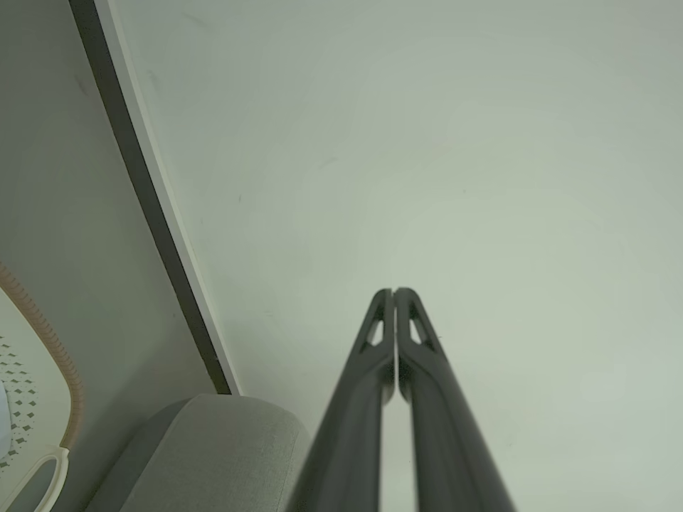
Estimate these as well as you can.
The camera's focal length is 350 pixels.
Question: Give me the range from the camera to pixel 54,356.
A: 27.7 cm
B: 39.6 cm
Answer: B

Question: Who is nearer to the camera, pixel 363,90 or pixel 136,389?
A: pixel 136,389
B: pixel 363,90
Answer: B

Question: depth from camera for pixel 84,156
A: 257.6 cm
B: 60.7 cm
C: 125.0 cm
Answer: B

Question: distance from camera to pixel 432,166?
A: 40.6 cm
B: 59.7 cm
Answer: B

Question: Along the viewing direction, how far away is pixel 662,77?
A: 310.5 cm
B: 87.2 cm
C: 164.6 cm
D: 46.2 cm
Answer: D

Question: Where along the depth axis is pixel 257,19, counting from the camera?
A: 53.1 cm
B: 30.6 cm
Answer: A

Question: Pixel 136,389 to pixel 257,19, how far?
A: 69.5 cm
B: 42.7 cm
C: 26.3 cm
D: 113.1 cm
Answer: A

